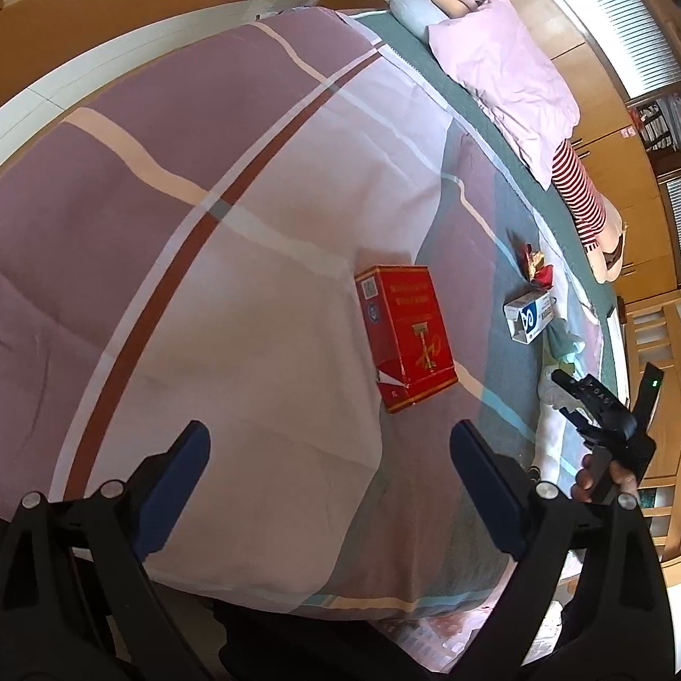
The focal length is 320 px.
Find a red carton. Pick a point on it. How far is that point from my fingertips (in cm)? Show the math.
Where the fingertips would meet: pixel (327, 420), depth ≈ 13.1 cm
Red carton: pixel (406, 338), depth ≈ 19.5 cm
Ahead = object depth - fingertip depth = 19.5 - 13.1 = 6.4 cm
Right of the fingertips ≈ 4.9 cm
Down from the fingertips ≈ -3.4 cm
Straight-line distance = √(ahead² + right² + down²) = √(6.4² + 4.9² + (-3.4)²) = 8.7 cm
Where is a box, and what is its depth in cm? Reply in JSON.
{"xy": [530, 314], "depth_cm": 32.8}
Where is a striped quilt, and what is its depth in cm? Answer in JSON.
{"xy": [184, 261], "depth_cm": 14.9}
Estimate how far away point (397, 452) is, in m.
0.204
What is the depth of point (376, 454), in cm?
19.4
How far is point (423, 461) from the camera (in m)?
0.217
